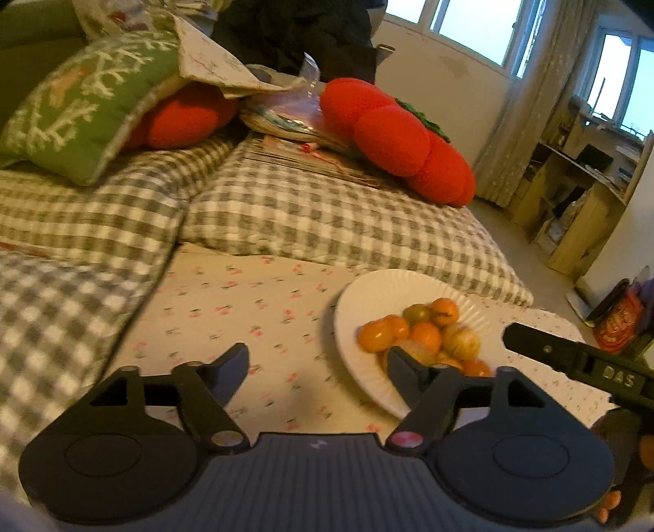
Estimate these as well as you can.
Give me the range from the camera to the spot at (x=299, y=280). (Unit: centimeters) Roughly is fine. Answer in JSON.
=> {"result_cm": 37}
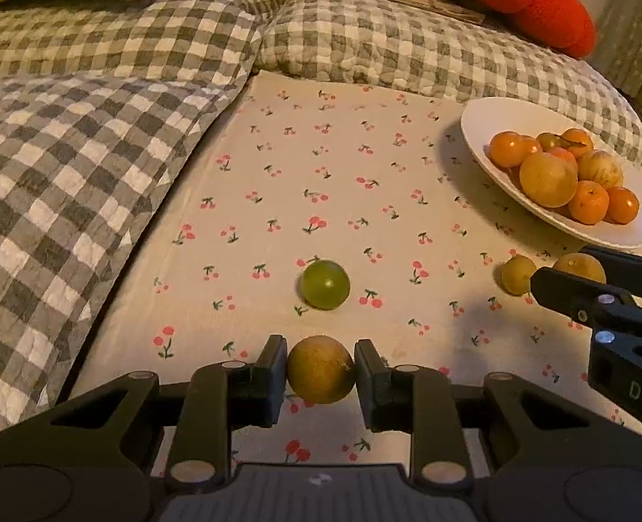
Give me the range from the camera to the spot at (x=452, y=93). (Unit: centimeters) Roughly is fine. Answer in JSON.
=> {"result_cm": 43}
